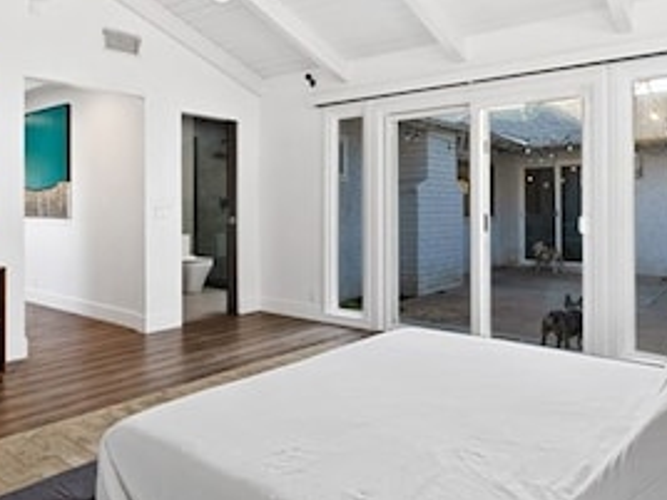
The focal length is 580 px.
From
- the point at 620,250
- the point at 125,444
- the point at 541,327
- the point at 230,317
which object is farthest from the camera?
the point at 230,317

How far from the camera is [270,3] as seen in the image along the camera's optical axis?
4.57 meters

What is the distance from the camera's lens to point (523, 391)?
2065mm

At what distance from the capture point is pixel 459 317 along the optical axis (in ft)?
17.2

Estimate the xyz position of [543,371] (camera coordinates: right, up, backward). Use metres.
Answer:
(0.81, -0.46, -2.29)

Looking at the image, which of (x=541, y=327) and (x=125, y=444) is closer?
(x=125, y=444)

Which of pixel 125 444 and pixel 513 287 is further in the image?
pixel 513 287

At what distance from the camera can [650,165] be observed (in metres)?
4.06

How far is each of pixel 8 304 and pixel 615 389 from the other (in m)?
4.02

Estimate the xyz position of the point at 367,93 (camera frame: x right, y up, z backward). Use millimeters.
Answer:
(305, 1471, -5239)

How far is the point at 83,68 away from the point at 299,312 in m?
3.11

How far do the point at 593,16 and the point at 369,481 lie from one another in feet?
12.6

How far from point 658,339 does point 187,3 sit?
4.66 m

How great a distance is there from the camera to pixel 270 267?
6.28m

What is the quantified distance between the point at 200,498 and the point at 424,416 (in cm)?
72

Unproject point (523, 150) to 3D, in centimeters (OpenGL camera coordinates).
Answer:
(163, 88, -493)

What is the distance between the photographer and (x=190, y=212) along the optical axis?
7.00m

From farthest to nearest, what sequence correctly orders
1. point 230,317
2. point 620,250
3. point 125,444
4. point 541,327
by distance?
point 230,317 → point 541,327 → point 620,250 → point 125,444

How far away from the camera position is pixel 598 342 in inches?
166

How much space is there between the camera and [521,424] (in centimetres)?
178

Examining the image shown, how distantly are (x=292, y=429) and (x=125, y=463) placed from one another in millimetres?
486

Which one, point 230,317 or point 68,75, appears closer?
point 68,75

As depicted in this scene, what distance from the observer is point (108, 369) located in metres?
4.14
